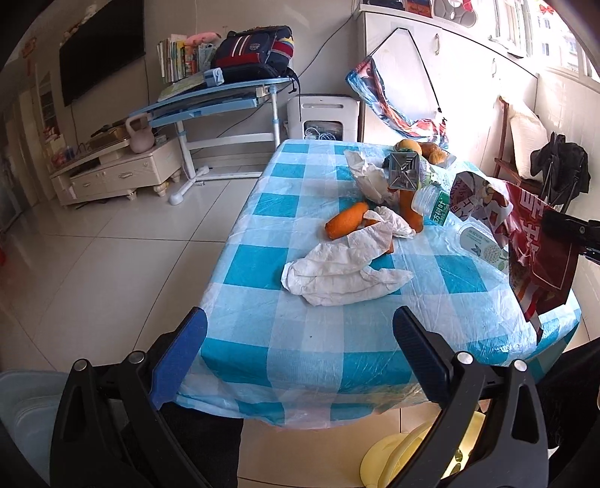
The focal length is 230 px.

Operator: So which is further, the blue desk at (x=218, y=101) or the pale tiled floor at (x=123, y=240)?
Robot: the pale tiled floor
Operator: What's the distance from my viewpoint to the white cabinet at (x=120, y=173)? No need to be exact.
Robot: 46 inches
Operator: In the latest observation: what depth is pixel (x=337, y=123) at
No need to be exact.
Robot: 42 inches
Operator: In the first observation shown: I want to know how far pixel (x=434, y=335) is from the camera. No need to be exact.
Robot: 3 inches
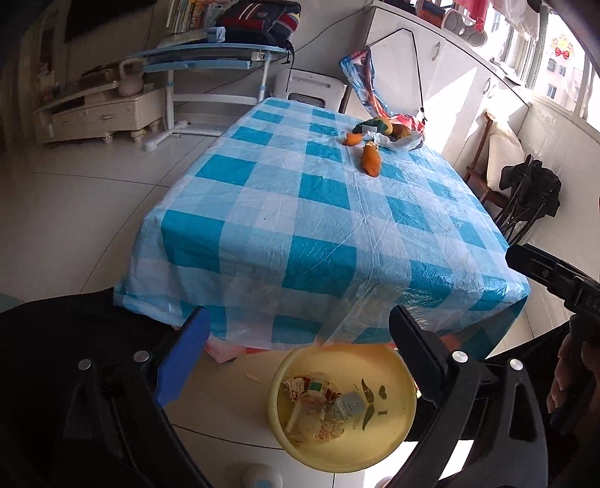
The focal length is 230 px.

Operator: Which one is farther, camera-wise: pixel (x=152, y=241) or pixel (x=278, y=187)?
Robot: pixel (x=278, y=187)
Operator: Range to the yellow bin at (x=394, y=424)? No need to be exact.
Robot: 10 inches
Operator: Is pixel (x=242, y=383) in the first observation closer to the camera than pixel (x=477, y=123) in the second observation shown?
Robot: yes
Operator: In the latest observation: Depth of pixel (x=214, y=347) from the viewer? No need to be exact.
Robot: 12 inches
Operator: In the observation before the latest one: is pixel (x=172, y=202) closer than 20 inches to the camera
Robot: no
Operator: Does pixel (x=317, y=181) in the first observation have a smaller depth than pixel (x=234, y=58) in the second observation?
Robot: yes
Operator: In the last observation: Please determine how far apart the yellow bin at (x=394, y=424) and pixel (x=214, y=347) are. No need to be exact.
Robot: 12 inches
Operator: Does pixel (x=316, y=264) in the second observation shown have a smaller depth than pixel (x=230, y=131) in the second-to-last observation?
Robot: yes
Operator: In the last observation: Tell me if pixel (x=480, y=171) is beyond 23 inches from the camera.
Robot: yes
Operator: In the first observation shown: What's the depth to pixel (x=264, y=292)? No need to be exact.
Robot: 8 inches
